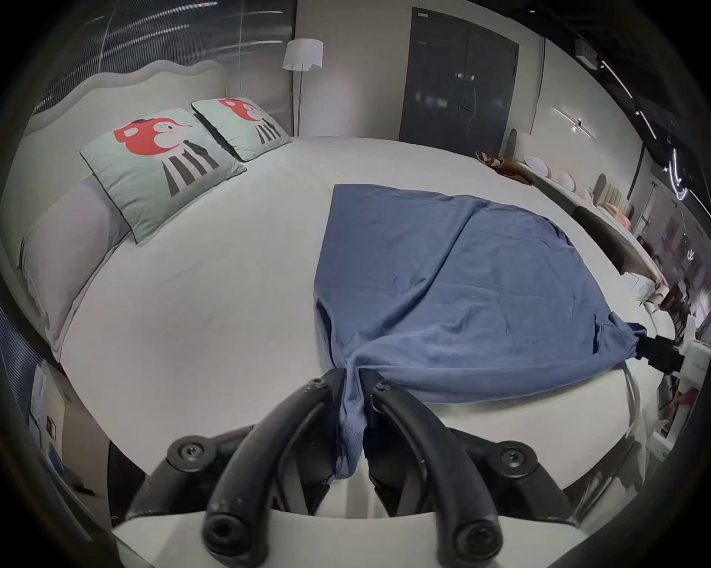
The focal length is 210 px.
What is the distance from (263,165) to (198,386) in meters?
0.709

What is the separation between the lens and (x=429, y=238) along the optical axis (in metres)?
0.309

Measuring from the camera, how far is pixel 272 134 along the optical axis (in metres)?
0.762

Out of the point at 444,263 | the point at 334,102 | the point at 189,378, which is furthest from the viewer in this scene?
the point at 334,102

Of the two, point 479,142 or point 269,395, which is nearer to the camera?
point 269,395

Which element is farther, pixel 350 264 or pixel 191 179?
pixel 191 179

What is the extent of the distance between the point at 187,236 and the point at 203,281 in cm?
15.7

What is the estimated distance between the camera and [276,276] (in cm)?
25.0

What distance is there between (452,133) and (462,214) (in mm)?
2753

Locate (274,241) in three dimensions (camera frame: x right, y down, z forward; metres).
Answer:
(-0.122, -0.063, 0.298)

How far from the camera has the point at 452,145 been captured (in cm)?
224.0

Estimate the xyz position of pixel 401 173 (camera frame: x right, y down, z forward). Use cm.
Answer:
(13.2, -32.4, 55.7)

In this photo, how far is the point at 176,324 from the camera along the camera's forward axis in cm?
18.7

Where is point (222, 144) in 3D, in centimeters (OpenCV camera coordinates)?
(-55.1, -57.5, 62.8)

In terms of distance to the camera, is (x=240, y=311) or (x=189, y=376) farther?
(x=240, y=311)

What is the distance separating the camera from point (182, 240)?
0.973 feet

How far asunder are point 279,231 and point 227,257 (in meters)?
0.094

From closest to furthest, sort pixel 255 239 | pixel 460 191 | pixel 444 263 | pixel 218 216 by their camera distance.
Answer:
pixel 444 263, pixel 255 239, pixel 218 216, pixel 460 191

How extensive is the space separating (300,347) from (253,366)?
0.159 ft

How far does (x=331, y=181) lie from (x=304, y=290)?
35.8 cm

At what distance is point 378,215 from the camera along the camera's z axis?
1.166 ft

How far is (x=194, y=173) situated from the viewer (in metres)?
0.378

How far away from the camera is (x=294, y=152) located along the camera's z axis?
73.3cm
